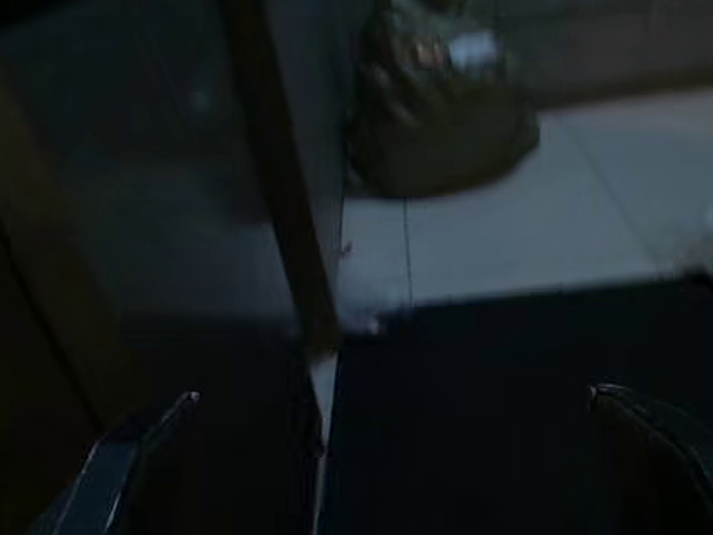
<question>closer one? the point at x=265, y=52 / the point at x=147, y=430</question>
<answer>The point at x=147, y=430</answer>
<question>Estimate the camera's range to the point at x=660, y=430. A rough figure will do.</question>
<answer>9 cm</answer>
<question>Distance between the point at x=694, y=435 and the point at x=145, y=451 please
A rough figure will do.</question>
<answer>7 cm</answer>
